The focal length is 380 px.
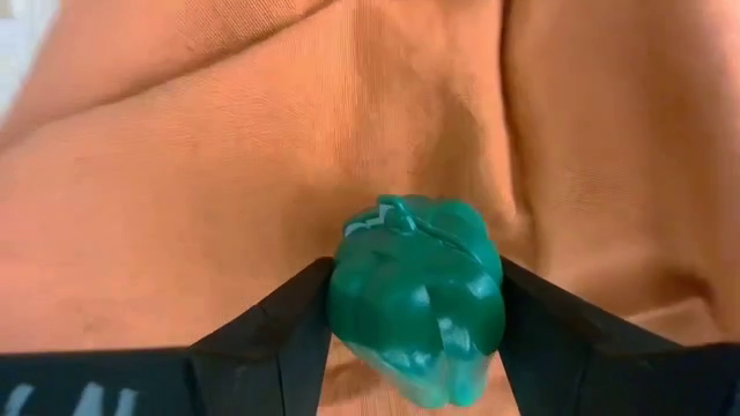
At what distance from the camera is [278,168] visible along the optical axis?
3.91 inches

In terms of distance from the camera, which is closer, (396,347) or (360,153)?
(396,347)

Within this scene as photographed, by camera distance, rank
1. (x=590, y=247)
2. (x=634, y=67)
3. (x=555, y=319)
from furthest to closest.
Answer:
(x=590, y=247) → (x=634, y=67) → (x=555, y=319)

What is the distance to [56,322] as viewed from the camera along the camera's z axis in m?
0.102

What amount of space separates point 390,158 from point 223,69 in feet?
0.156

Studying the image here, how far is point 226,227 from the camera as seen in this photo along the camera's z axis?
0.100 m

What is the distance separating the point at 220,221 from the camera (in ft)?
0.326

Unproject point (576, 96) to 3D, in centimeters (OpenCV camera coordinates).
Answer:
(5.3, -3.0, 10.0)

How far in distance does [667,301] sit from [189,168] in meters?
0.144

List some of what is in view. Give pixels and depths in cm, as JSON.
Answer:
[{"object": "green toy pepper", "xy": [417, 297], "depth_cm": 7.8}]

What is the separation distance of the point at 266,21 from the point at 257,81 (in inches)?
0.59

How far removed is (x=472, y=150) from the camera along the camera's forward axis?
0.109 metres

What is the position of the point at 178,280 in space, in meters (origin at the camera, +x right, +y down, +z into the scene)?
(-0.055, 0.020, 0.103)

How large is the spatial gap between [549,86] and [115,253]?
0.126 metres

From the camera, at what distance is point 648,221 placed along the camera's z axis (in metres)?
0.105

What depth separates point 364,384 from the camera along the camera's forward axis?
0.125 meters

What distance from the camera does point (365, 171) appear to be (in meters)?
0.104

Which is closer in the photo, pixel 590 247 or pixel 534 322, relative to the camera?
pixel 534 322
